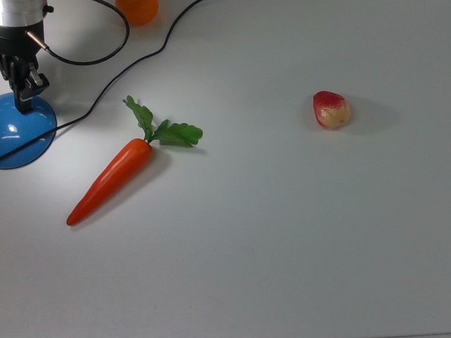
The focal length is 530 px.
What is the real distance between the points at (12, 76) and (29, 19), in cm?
12.6
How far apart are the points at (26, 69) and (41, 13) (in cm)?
9.4
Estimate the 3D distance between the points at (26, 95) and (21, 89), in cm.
2.3
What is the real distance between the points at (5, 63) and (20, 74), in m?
0.030
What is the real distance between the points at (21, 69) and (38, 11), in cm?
10.7
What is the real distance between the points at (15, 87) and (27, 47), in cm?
10.1
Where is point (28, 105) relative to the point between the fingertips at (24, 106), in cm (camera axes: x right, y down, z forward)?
1.3, -0.2, -1.1
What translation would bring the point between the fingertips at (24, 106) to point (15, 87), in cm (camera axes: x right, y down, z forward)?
0.7, -2.8, -4.2
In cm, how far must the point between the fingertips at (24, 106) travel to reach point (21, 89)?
5.6
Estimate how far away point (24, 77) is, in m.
0.801
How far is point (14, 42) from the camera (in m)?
0.744
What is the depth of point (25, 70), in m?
0.782
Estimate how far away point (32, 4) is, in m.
0.714
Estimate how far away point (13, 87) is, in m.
0.835
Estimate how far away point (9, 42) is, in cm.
74.4
